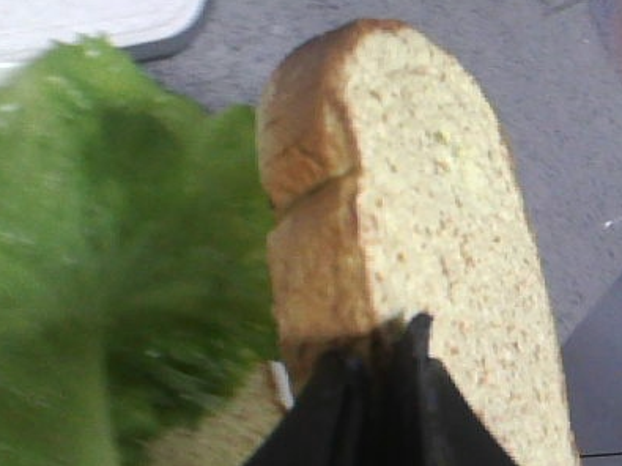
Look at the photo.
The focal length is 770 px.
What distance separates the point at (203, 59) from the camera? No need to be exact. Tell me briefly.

That's 296 millimeters.

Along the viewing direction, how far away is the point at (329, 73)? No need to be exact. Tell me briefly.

Roughly 127 millimeters.

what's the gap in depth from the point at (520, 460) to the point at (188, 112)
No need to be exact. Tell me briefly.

Roughly 99 millimeters farther from the camera.

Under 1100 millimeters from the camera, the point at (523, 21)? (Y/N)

Y.

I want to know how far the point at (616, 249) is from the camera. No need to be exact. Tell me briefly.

That's 488 millimeters.

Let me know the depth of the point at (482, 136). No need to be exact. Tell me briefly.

The point at (482, 136) sits about 163 millimeters away.

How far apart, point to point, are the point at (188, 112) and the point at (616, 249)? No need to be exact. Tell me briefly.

~343 millimeters

